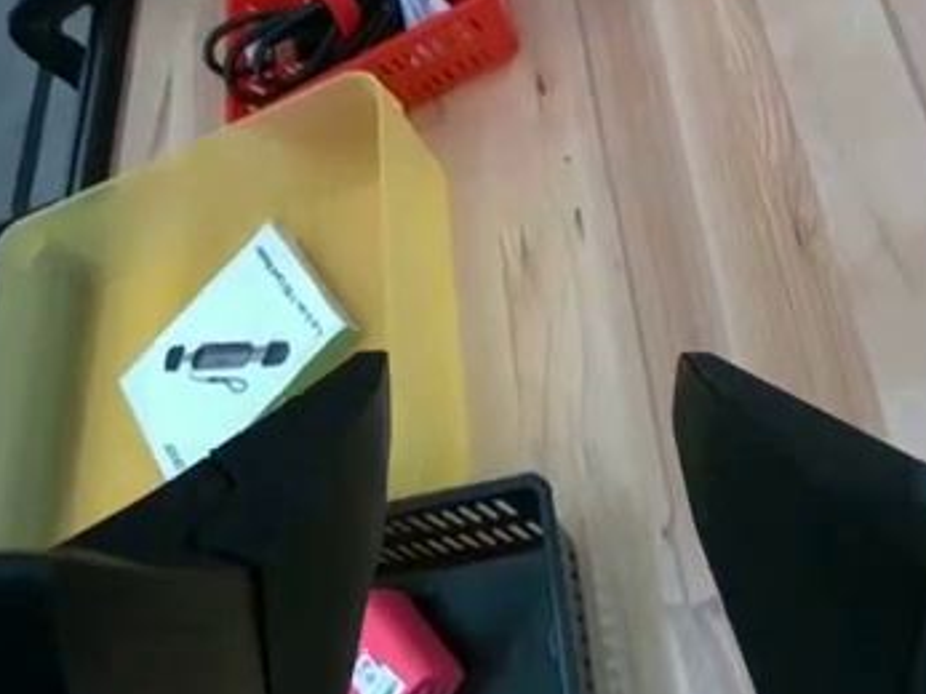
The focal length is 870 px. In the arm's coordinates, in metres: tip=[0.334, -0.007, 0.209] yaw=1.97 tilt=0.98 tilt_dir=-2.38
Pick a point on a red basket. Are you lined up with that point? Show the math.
Red basket: pixel (463, 44)
Spot straight below the gripper: (815, 609)
Offset right in the picture: about -0.100 m
Offset up in the picture: about 0.246 m
Picture right, in the arm's axes = (cos(yaw), sin(yaw)) = (cos(1.97), sin(1.97)) = (-0.389, 0.921)
Picture up, in the arm's axes = (-sin(yaw), cos(yaw)) = (-0.921, -0.389)
Move = offset right * picture right + offset up * picture up = -0.100 * (-0.389, 0.921) + 0.246 * (-0.921, -0.389) = (-0.188, -0.188) m
Target = tip + move = (0.334, -0.007) + (-0.188, -0.188) = (0.146, -0.195) m
Distance to move = sqrt((-0.188)^2 + (-0.188)^2) = 0.266 m
Lined up (within 0.02 m)? 0.266 >= 0.02, so no
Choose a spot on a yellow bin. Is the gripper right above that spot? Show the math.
Yellow bin: pixel (326, 169)
Spot straight below the gripper: (815, 609)
Offset right in the picture: about -0.192 m
Offset up in the picture: about 0.221 m
Picture right, in the arm's axes = (cos(yaw), sin(yaw)) = (cos(1.97), sin(1.97)) = (-0.389, 0.921)
Picture up, in the arm's axes = (-sin(yaw), cos(yaw)) = (-0.921, -0.389)
Move = offset right * picture right + offset up * picture up = -0.192 * (-0.389, 0.921) + 0.221 * (-0.921, -0.389) = (-0.129, -0.263) m
Target = tip + move = (0.334, -0.007) + (-0.129, -0.263) = (0.205, -0.270) m
Distance to move = sqrt((-0.129)^2 + (-0.263)^2) = 0.293 m
Lined up (within 0.02 m)? 0.293 >= 0.02, so no
